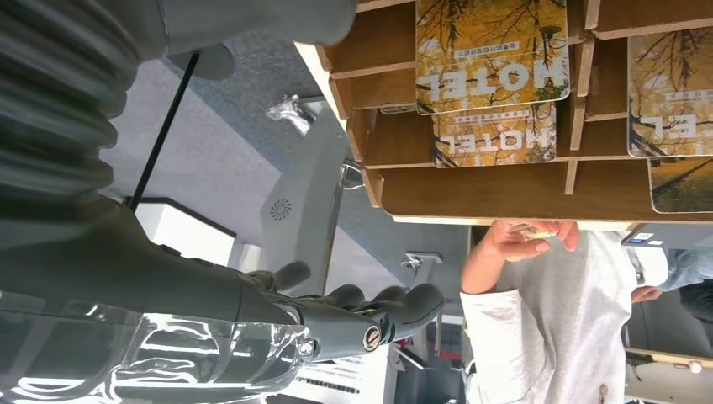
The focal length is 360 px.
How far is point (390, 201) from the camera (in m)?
0.215
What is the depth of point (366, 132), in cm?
20.5
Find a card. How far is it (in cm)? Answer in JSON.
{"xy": [491, 44], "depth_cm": 13.9}
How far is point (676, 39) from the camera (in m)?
0.136
